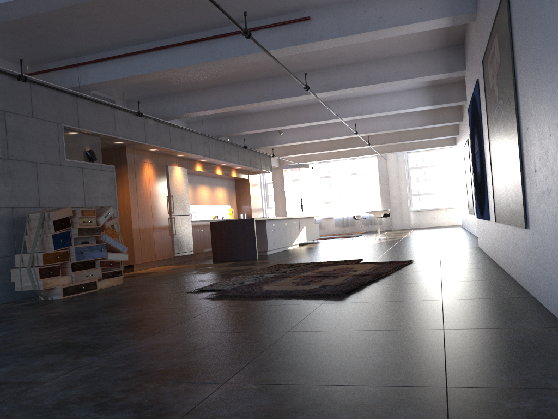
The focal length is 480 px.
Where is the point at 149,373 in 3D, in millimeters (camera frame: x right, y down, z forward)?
(-865, 882, 2777)

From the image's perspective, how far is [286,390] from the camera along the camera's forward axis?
2.31 metres

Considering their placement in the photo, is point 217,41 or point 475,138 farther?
point 475,138

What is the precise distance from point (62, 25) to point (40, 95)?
3.88 ft

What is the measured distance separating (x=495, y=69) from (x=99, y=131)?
6876mm

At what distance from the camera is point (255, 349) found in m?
3.11

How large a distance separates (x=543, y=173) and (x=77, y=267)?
6338 mm

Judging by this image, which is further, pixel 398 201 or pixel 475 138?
pixel 398 201

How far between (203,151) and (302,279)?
24.5ft

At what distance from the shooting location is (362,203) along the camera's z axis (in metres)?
24.2

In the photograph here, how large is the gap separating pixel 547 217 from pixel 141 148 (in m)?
9.31

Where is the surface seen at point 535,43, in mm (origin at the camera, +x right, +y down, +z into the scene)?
(1613, -1208, 3303)

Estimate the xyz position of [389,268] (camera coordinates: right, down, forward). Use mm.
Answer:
(1274, 689, 6840)

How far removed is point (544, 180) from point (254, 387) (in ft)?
7.94

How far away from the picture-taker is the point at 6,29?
23.4 ft

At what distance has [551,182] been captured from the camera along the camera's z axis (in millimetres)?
3172

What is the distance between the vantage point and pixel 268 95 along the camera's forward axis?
34.5ft

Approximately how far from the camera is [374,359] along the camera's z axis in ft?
8.81

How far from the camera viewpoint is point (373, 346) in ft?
9.70

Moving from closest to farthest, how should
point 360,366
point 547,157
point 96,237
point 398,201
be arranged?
1. point 360,366
2. point 547,157
3. point 96,237
4. point 398,201

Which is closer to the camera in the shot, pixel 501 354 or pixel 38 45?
pixel 501 354

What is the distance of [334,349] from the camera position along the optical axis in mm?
2966

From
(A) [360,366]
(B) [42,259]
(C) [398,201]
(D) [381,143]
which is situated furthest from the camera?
(C) [398,201]
